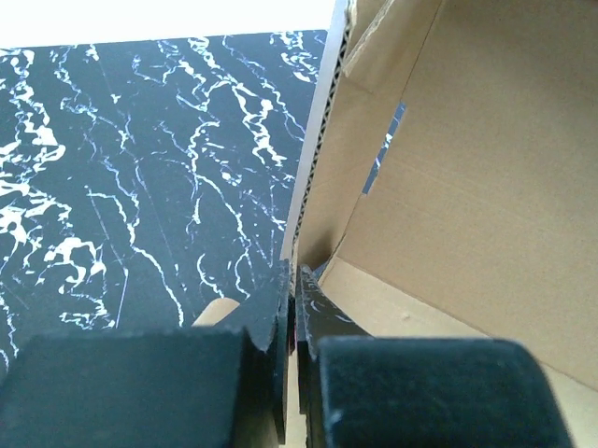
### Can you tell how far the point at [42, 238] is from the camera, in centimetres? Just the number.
25.7

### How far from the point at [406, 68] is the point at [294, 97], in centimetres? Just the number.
29.5

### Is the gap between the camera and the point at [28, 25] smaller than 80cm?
yes

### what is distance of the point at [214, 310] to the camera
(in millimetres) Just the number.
238

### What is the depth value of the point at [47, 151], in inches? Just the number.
12.3

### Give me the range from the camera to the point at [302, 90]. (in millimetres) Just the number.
450

